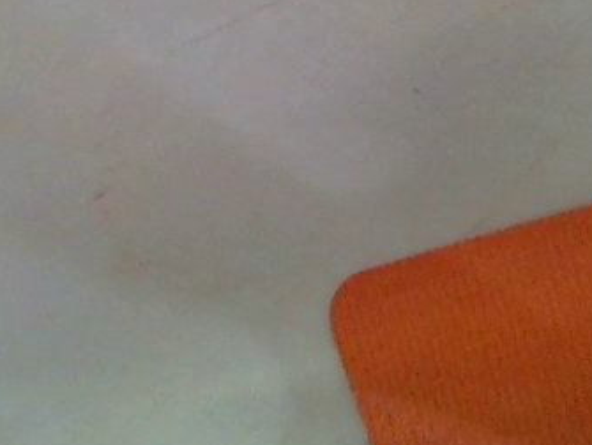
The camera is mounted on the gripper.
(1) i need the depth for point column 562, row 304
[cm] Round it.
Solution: 10 centimeters
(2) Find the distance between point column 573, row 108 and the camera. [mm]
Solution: 94 millimeters
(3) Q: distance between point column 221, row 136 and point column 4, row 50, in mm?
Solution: 41 millimeters
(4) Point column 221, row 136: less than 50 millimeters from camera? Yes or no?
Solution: no
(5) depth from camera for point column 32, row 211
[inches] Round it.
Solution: 5 inches
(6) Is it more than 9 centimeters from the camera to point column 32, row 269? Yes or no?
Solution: yes
